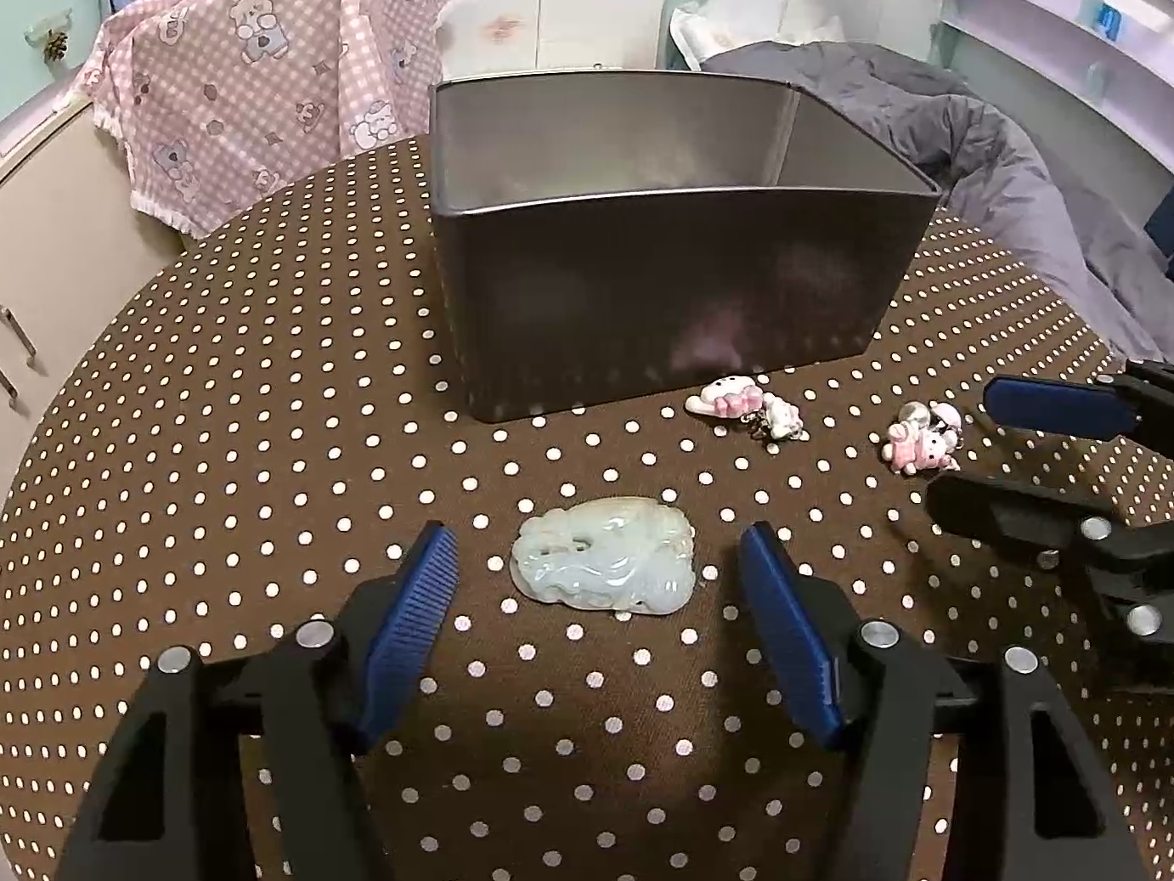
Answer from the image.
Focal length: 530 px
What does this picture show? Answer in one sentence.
A gripper with blue pads is poised around a pale green carved piece on a polka-dot tablecloth, with a dark open box and small pink-and-white trinkets nearby.

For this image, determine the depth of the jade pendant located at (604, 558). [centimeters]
11.7 centimeters.

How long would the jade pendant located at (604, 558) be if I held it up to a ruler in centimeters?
4.3 centimeters.

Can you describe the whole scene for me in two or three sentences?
A round table covered in a brown cloth with white dots holds a glossy pale green carving, two small clusters of pink-and-white charms and a dark, open-topped rectangular box. Black gripper jaws with blue pads reach in from the bottom, and another similar gripper is visible at the right. Behind the table are a pink checked cloth with cartoon animals, rumpled grey bedding and some shelves.

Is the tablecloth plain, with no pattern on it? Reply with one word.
No

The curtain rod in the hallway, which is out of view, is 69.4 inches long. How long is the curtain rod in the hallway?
The curtain rod in the hallway is 69.4 inches long.

